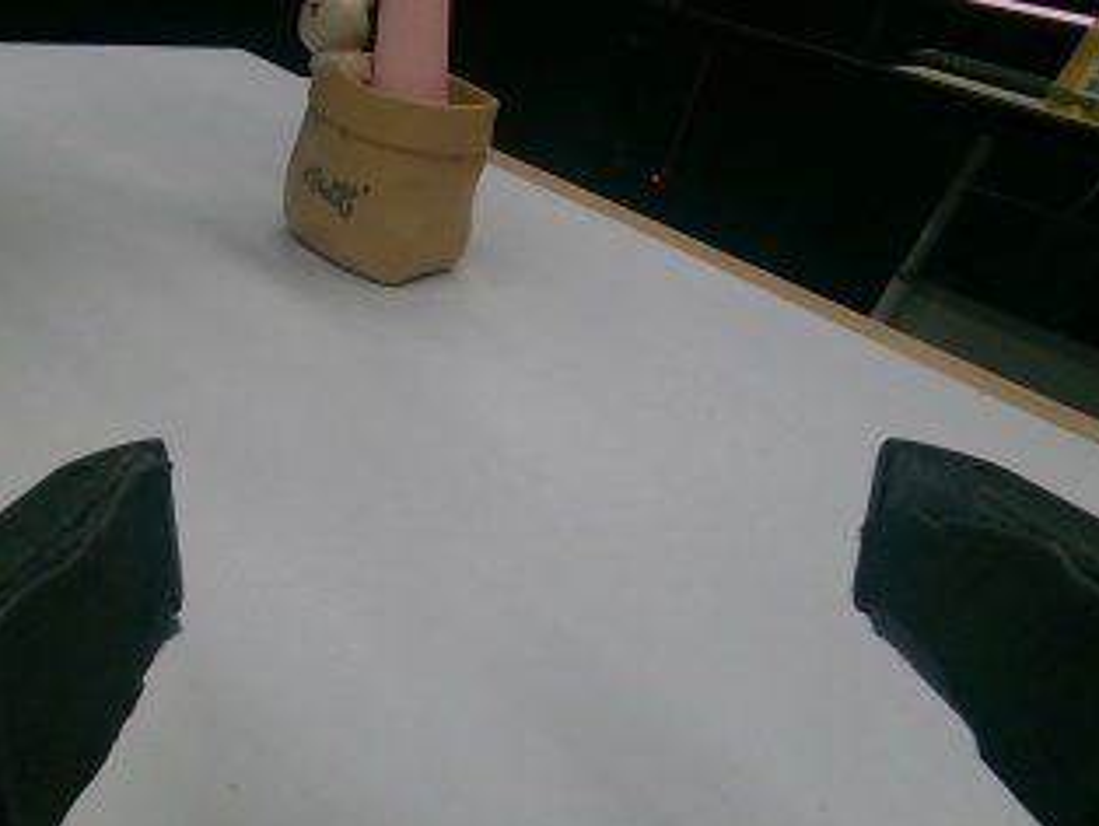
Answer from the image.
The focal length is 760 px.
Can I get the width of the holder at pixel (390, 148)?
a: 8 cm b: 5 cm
a: 8 cm
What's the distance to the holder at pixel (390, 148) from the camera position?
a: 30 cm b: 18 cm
a: 30 cm
